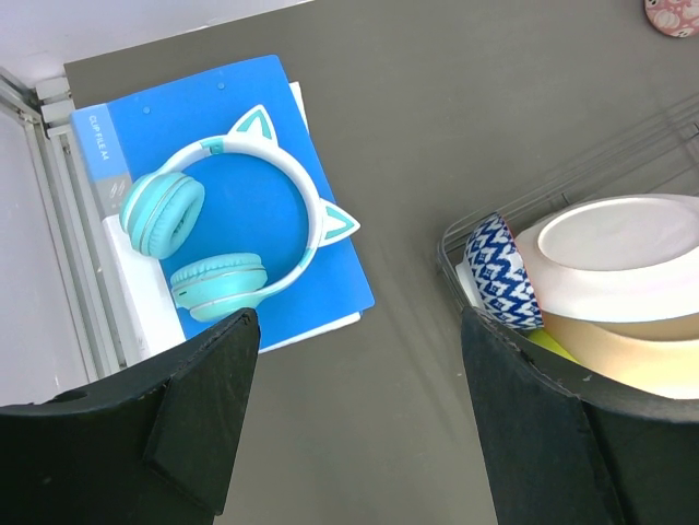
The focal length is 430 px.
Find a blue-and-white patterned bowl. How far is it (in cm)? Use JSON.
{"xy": [494, 257], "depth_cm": 36.7}
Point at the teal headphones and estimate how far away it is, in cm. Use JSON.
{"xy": [161, 207], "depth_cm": 38.7}
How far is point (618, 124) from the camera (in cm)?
52.0
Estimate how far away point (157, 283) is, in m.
0.447
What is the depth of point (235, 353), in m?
0.123
